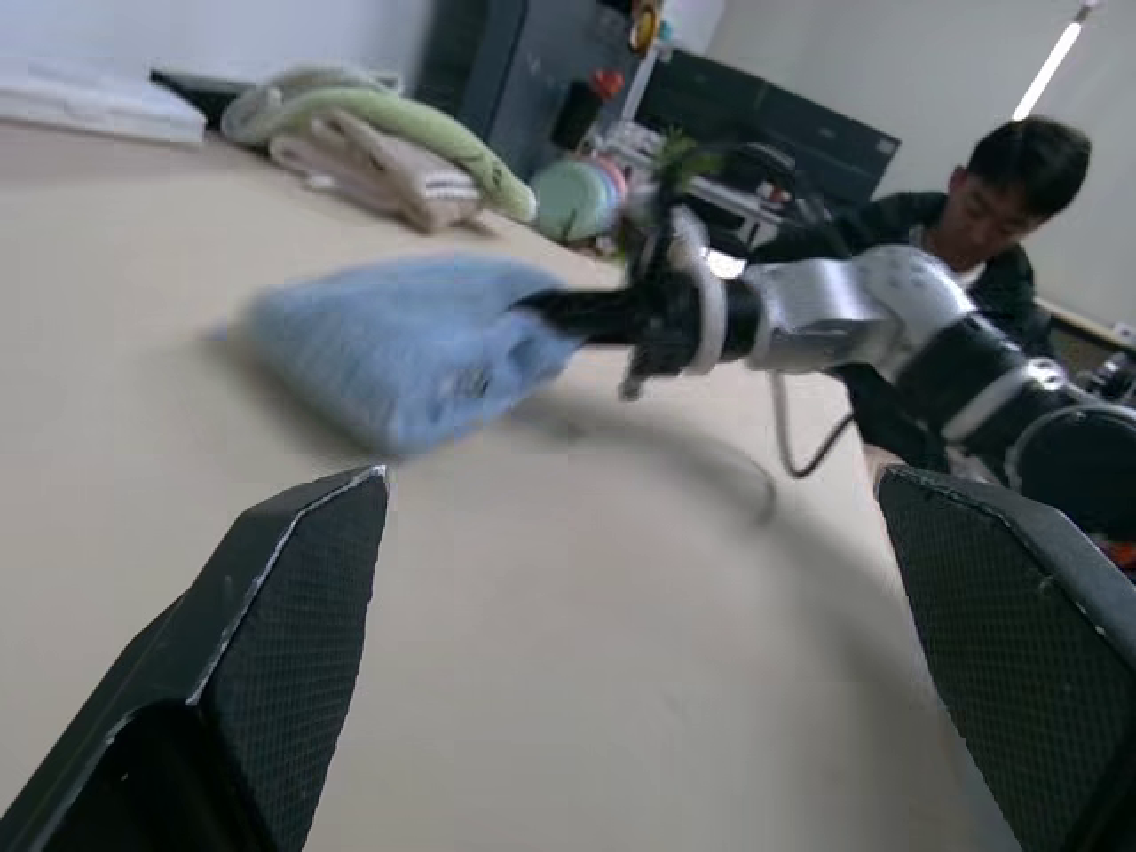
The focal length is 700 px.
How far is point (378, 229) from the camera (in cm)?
61.5
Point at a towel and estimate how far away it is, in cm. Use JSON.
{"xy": [412, 354], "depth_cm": 30.7}
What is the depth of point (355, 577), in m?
0.09
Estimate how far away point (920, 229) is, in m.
1.28
